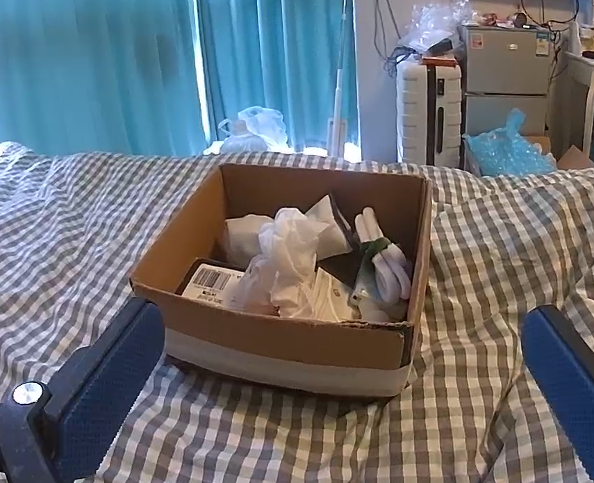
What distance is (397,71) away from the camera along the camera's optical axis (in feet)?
6.088

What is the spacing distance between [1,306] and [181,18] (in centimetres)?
208.4

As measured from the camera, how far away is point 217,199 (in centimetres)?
44.7

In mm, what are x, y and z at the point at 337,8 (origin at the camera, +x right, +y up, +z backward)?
(199, 1229, -2033)

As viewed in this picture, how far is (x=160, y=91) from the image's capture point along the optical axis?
6.448 feet

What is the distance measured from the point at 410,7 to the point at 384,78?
406 mm

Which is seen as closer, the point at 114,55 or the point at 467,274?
the point at 467,274

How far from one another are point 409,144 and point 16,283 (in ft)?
5.659

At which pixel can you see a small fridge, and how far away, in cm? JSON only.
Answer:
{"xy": [506, 74], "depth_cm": 160.5}

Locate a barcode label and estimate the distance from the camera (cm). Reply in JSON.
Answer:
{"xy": [211, 283], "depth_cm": 37.8}

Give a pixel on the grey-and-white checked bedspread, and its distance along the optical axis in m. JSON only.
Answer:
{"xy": [520, 255], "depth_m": 0.377}

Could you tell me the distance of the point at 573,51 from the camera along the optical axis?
5.262ft

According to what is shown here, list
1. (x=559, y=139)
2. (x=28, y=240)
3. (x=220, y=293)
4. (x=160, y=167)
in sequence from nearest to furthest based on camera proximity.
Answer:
(x=220, y=293), (x=28, y=240), (x=160, y=167), (x=559, y=139)

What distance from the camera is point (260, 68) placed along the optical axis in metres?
2.266

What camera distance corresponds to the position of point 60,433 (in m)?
0.067

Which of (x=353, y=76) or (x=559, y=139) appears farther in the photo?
(x=353, y=76)

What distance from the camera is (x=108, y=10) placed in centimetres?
148.6

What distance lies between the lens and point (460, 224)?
449 mm

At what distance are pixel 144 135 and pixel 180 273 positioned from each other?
5.593 feet

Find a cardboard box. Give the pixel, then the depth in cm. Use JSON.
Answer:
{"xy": [277, 338], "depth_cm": 29.3}

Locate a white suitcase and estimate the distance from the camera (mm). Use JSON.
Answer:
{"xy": [430, 112], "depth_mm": 1742}

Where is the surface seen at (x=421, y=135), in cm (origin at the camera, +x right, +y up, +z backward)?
(55.2, 46.8, -181.0)
